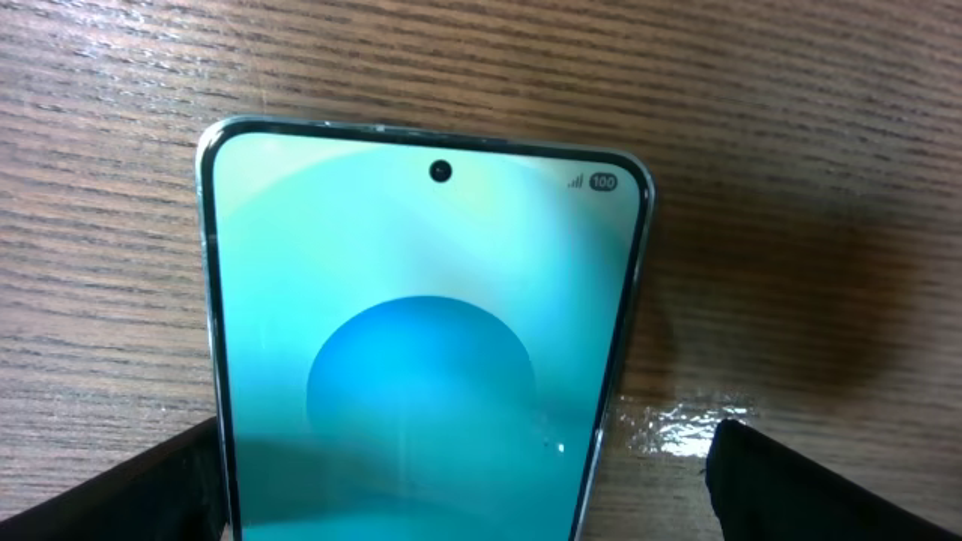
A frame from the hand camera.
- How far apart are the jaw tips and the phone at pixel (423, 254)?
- 0.040 metres
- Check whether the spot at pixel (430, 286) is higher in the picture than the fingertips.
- yes
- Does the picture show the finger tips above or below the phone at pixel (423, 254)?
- below
